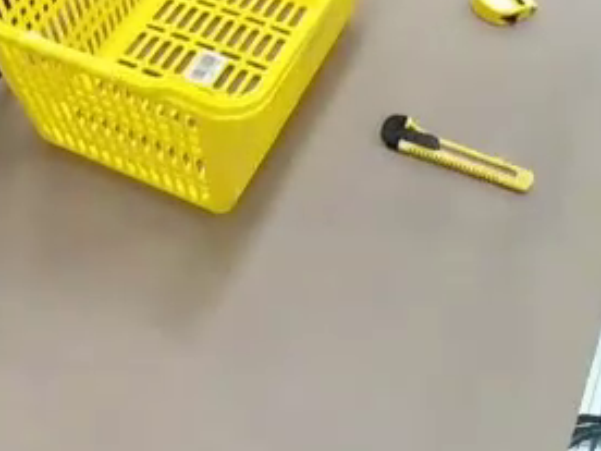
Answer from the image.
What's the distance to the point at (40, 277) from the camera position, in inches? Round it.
24 inches
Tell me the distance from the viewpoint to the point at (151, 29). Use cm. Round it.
76 centimeters
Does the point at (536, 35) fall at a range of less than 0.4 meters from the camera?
no
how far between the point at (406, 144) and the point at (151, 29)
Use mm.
276 millimeters
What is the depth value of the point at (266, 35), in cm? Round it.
76 centimeters
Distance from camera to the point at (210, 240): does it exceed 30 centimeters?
yes
